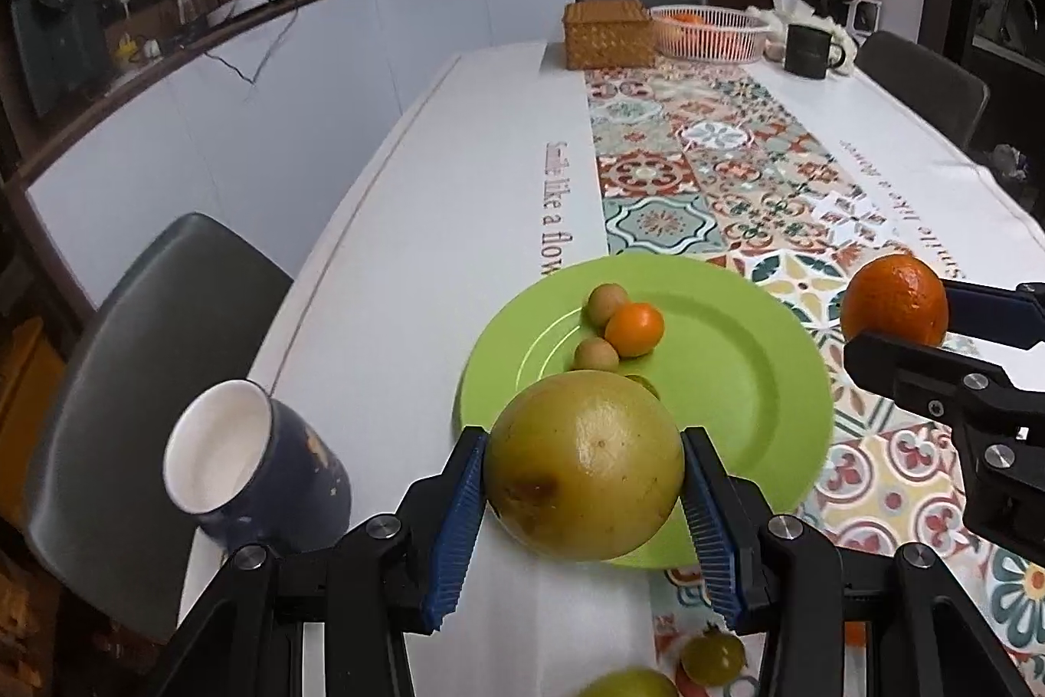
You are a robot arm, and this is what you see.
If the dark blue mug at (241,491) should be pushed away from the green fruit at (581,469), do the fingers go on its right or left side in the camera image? Right.
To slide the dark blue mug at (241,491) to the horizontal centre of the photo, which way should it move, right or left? Right.
